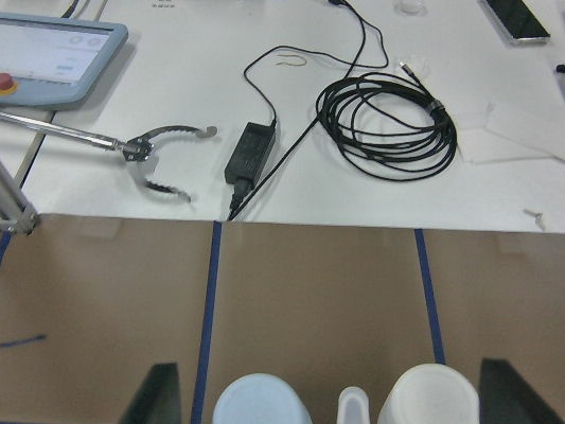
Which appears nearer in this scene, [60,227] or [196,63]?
[60,227]

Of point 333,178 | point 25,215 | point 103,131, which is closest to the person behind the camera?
point 25,215

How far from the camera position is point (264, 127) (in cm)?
74.0

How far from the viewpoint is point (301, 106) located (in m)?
0.808

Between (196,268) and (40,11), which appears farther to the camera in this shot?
(40,11)

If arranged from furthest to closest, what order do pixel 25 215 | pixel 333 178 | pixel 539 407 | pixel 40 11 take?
pixel 40 11
pixel 333 178
pixel 25 215
pixel 539 407

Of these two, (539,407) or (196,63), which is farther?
(196,63)

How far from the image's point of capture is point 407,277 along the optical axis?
1.789 ft

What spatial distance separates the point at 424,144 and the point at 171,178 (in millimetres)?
384

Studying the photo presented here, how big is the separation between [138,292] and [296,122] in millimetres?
383

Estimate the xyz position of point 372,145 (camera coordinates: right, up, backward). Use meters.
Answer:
(0.137, 0.101, -0.745)

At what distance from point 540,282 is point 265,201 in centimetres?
35.7

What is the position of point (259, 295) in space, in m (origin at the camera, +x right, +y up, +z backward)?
(-0.025, -0.089, -0.534)

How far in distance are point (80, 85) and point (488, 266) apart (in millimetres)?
655

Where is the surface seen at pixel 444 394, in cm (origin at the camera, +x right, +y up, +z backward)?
(10.7, -12.1, -32.9)

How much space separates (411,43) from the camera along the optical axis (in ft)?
2.965

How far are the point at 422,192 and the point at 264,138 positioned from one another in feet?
0.797

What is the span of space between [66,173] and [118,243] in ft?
0.724

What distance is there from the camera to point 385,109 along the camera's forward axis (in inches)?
31.34

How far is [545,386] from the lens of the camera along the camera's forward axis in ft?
1.575

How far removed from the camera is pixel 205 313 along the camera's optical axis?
0.523m

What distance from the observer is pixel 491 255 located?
561 mm

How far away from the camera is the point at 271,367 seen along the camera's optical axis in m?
0.491
